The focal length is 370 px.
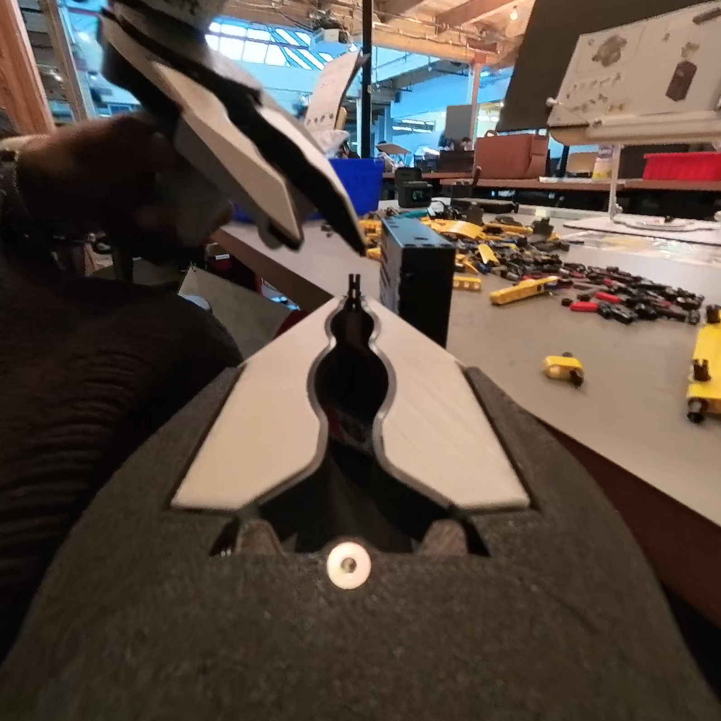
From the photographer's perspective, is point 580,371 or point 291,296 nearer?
point 580,371

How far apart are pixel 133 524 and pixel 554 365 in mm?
164

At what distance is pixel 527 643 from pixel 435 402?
4.6 cm

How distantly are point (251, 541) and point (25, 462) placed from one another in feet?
0.227

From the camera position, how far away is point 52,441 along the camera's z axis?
0.096 metres

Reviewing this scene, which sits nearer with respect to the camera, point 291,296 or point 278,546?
point 278,546

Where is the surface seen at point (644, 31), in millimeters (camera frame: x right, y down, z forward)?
(367, -426, 442)

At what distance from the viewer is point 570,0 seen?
50.1 cm

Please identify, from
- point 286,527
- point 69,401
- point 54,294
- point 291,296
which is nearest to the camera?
point 286,527

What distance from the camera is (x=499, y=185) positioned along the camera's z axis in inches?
83.27

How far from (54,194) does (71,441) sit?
173mm

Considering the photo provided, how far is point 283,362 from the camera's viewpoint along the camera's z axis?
98mm

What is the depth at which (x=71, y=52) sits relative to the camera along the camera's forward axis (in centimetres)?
440.7

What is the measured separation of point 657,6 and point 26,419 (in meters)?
0.740

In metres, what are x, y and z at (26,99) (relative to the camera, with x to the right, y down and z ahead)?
(-1.316, -1.036, 1.365)

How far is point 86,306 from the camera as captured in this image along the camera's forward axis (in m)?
0.156

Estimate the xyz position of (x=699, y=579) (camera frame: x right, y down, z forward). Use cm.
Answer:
(9.6, 6.1, 10.8)

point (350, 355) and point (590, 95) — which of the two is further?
point (590, 95)

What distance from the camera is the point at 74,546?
0.196 feet

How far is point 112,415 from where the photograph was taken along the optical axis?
11.0 cm

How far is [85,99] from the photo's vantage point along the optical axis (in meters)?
4.588

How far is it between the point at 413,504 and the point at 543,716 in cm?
3.3

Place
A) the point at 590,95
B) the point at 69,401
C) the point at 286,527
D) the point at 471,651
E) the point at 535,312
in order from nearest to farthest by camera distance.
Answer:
the point at 471,651, the point at 286,527, the point at 69,401, the point at 535,312, the point at 590,95
